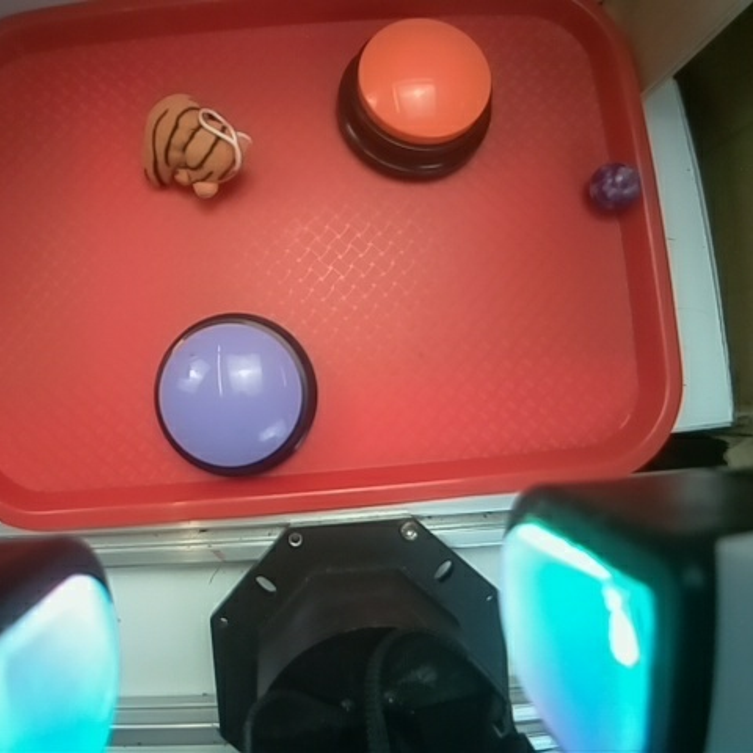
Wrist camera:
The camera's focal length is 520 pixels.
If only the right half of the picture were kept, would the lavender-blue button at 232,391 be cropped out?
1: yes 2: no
1
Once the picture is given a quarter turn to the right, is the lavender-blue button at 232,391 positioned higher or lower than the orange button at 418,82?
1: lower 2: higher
2
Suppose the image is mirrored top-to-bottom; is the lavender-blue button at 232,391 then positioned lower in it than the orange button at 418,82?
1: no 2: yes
1
